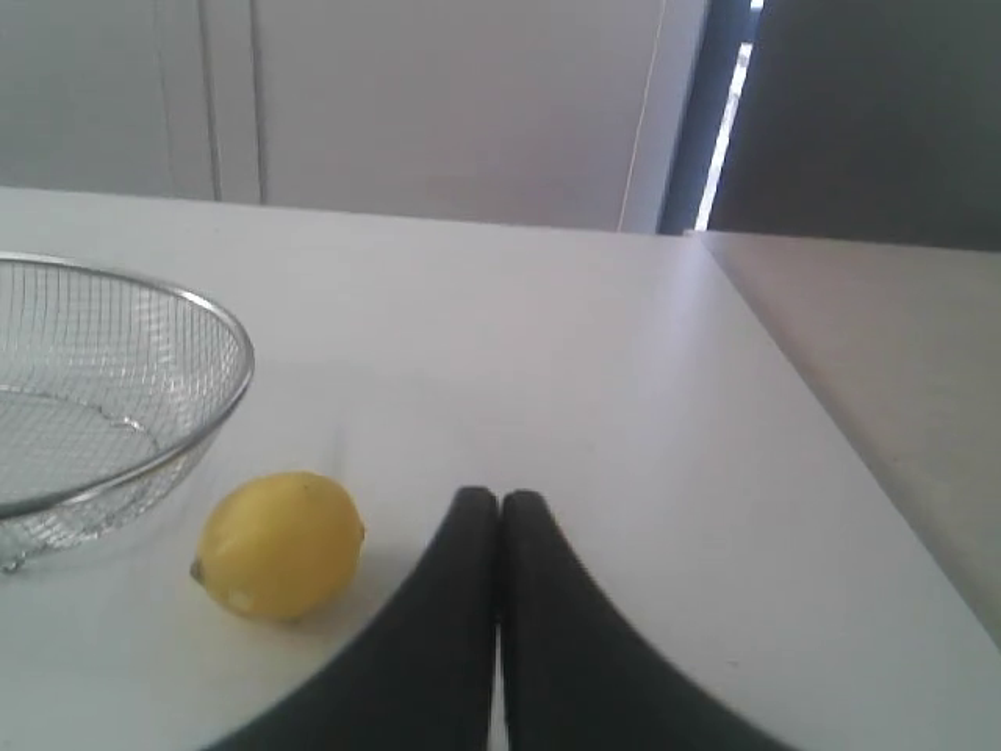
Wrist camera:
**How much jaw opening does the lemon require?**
2.4 inches wide.

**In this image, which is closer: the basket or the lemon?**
The closer one is the lemon.

